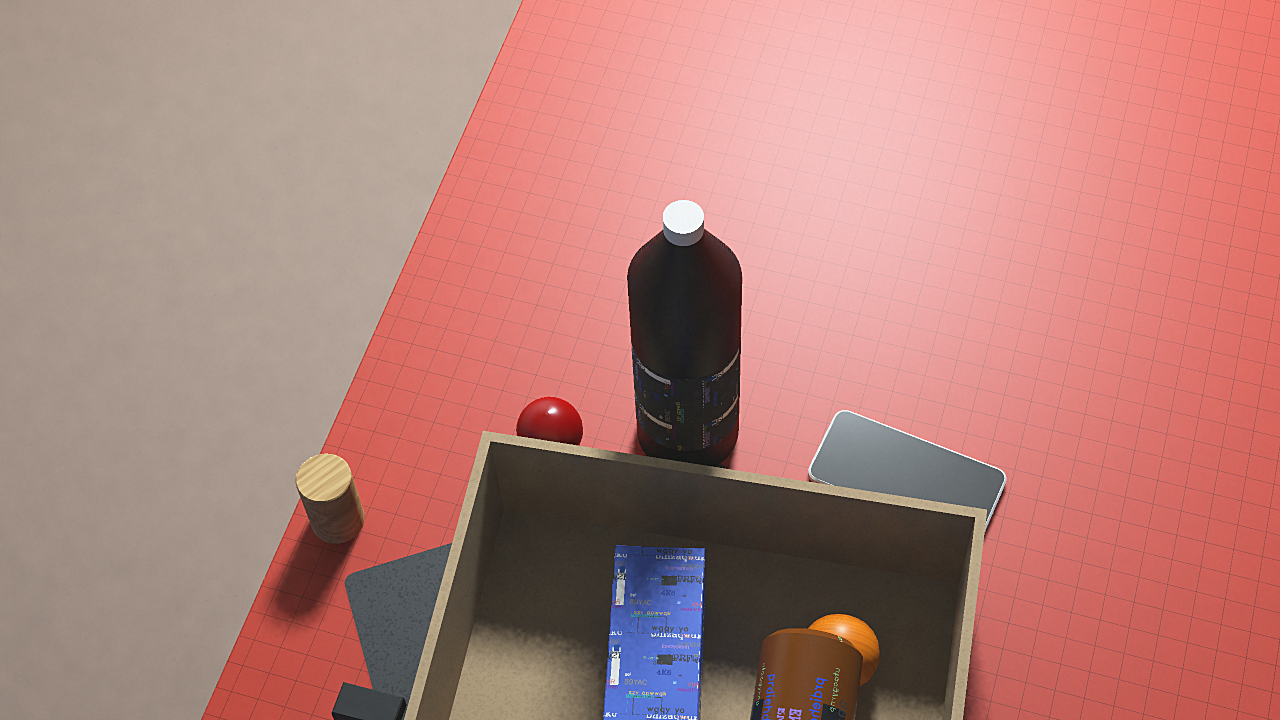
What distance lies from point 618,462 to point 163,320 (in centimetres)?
150.3

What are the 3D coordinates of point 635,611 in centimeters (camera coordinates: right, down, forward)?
(-0.3, 19.2, 150.4)

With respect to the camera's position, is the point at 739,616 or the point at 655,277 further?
the point at 739,616

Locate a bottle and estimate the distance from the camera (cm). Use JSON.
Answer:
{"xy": [686, 340], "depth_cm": 149.7}

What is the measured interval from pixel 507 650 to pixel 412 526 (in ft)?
0.469

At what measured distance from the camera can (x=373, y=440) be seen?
1.704 m

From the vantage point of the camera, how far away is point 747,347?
1.743m

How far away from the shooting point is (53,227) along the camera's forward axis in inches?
117.28

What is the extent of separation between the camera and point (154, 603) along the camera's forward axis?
264.3 centimetres

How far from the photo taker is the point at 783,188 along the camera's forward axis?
72.18 inches

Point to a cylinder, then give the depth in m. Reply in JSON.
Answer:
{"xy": [330, 498], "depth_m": 1.590}

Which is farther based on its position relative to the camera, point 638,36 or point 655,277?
point 638,36

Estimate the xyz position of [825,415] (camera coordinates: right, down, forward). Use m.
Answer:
(0.160, 0.048, 1.704)

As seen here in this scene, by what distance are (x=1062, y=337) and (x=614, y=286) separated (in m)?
0.401

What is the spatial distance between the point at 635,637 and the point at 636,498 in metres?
0.143

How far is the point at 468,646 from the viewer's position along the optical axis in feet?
5.238

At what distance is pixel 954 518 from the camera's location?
4.992 ft

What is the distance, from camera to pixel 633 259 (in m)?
1.507
